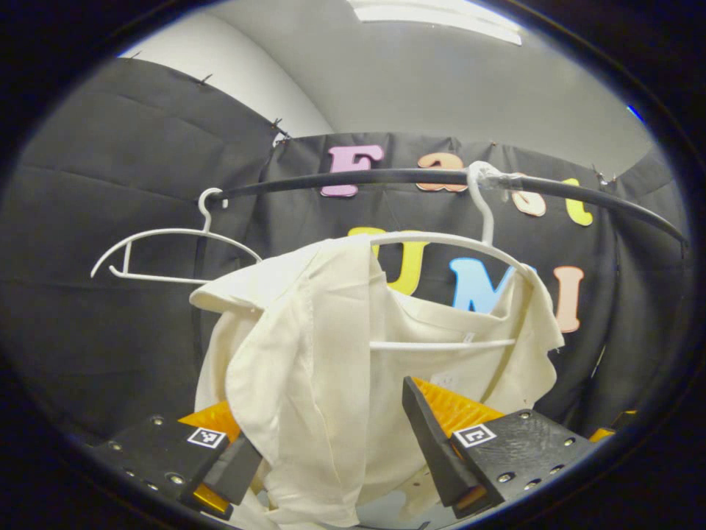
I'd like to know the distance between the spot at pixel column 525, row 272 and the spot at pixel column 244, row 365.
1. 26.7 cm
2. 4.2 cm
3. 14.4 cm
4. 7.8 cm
1. 26.7 cm
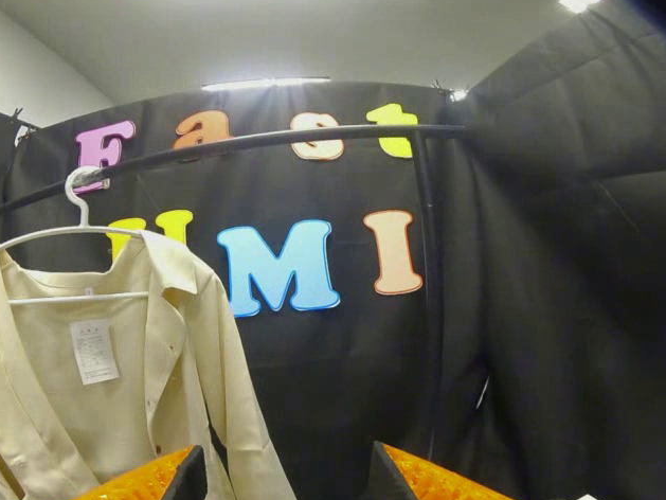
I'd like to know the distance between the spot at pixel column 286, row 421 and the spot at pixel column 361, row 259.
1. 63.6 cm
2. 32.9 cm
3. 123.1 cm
1. 63.6 cm
